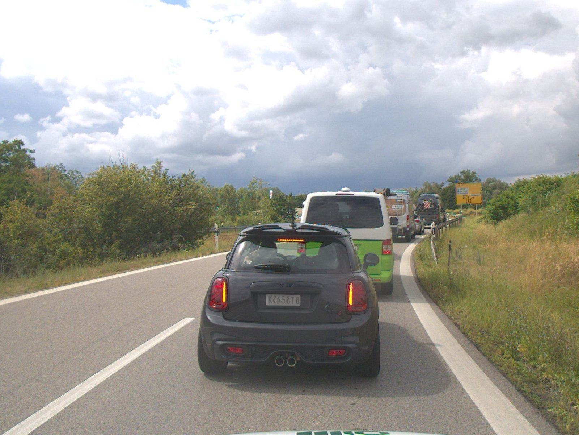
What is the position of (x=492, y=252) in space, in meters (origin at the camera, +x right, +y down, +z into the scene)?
(7.72, 1.27, 21.97)

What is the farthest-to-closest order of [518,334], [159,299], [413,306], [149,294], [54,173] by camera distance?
[54,173] → [149,294] → [159,299] → [413,306] → [518,334]

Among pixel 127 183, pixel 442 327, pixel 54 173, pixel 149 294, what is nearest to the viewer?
pixel 442 327

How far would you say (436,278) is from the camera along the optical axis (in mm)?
13059

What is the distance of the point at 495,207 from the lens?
225ft

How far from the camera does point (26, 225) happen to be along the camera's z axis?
23.3m

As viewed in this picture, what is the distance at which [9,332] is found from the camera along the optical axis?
25.2 ft

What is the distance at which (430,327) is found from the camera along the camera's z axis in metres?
7.91

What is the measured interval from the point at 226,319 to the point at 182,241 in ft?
87.0

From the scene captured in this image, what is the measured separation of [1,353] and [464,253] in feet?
58.1

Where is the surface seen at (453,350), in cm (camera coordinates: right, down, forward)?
(189, 146, 669)

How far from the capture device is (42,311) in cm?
933

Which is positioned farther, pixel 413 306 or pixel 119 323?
pixel 413 306

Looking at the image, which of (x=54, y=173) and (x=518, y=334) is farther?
(x=54, y=173)

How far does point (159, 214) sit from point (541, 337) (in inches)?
998

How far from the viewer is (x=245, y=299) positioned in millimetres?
5263

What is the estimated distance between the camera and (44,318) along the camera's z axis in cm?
887

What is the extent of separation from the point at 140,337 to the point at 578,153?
7808 cm

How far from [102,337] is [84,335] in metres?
0.27

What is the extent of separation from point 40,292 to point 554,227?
22561mm

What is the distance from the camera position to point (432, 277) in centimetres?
1307

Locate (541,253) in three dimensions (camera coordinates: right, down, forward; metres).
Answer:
(7.28, 1.00, 16.63)
